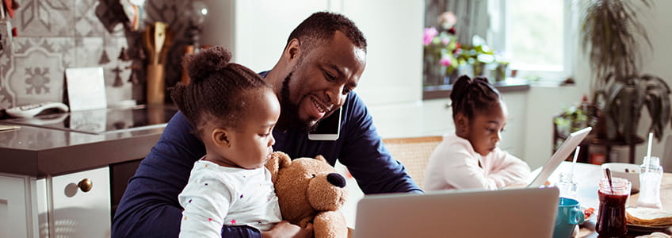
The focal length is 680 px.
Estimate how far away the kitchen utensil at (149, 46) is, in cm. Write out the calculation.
Endpoints: (148, 25), (149, 63)
True span ~ 16.2 cm
Span in pixels = sqrt((149 - 148)**2 + (63 - 25)**2) = 38 px
Depth = focal length * true span / span in pixels = 680 * 16.2 / 38 = 289.9 cm
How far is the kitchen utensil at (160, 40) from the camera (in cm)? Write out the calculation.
Endpoints: (161, 22), (159, 63)
True span ~ 17.2 cm
Span in pixels = sqrt((161 - 159)**2 + (63 - 22)**2) = 41 px
Depth = focal length * true span / span in pixels = 680 * 17.2 / 41 = 285.3 cm
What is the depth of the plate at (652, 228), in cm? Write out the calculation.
Endpoints: (626, 227), (671, 228)
True span ~ 9.9 cm
Span in pixels = sqrt((671 - 626)**2 + (228 - 227)**2) = 45 px
Depth = focal length * true span / span in pixels = 680 * 9.9 / 45 = 149.6 cm
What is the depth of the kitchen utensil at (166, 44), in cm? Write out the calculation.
Endpoints: (170, 27), (161, 63)
True span ~ 15.8 cm
Span in pixels = sqrt((170 - 161)**2 + (63 - 27)**2) = 37 px
Depth = focal length * true span / span in pixels = 680 * 15.8 / 37 = 290.4 cm
